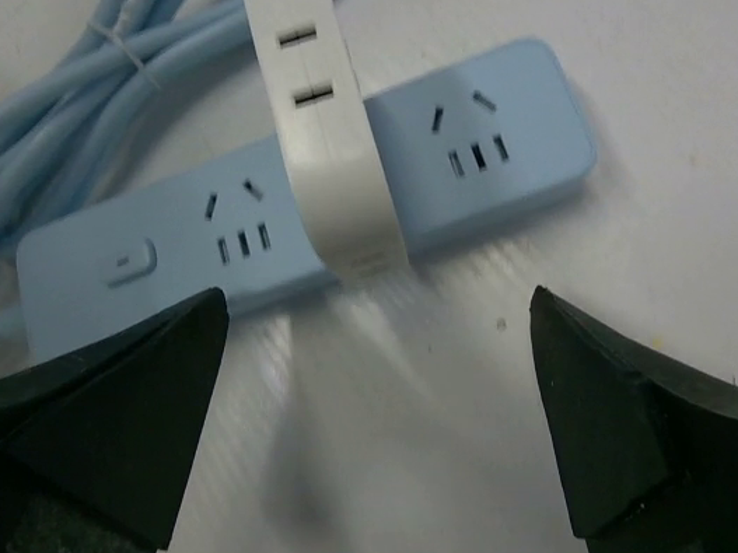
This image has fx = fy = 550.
Q1. From this vantage point, how far off is the white adapter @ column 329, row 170? Measure in inches. Use a full sentence.
A1. The distance between the camera and the white adapter comes out to 3.8 inches.

Q2. State the lateral offset of the white adapter with respect to the gripper tips. Measure in inches. Use a full sentence.
A2. Taken left-right from the claw, the white adapter is located 0.2 inches left.

Q3. What about the light blue power strip, within 3 inches of the jaw tips? Answer yes or no.
A3. yes

